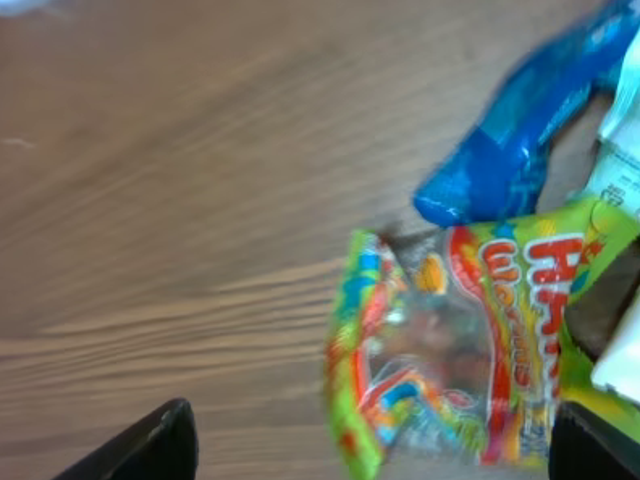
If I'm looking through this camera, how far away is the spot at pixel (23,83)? 14.4 in
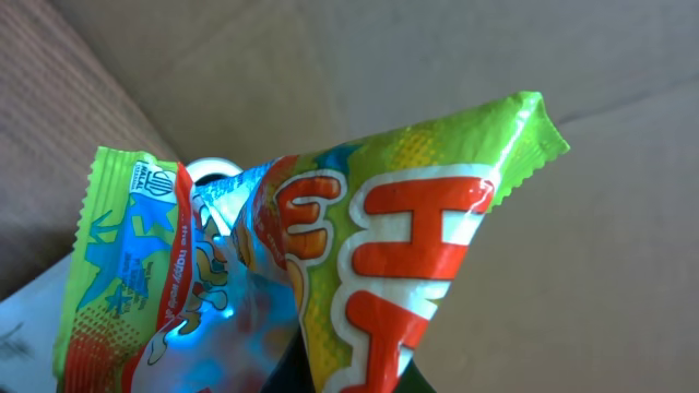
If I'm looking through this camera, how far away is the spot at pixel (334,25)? 8.0 in
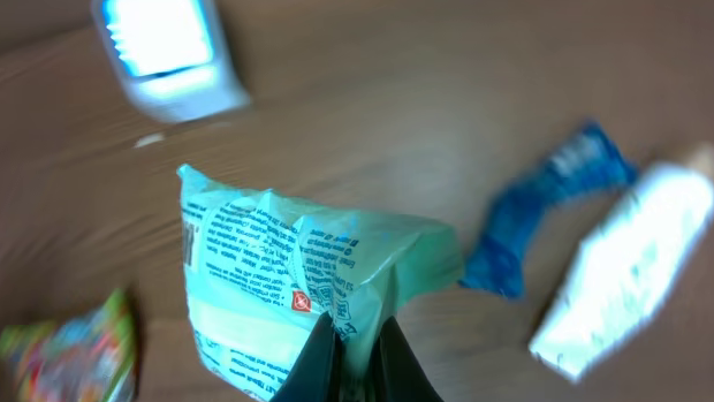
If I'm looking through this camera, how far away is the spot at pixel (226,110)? 16.2 in
